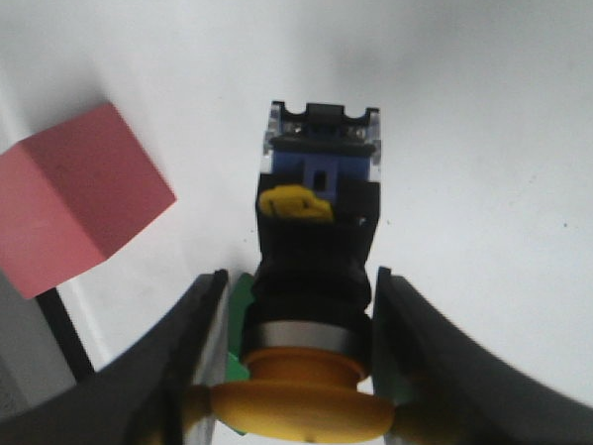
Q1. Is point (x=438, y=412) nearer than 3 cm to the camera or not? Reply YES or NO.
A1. NO

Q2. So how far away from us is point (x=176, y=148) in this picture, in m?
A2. 0.231 m

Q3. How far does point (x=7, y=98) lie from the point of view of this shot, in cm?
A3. 24.6 cm

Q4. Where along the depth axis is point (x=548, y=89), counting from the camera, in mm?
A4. 173 mm

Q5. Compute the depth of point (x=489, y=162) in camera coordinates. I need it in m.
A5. 0.192 m

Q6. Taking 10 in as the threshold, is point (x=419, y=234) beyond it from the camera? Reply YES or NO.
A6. NO

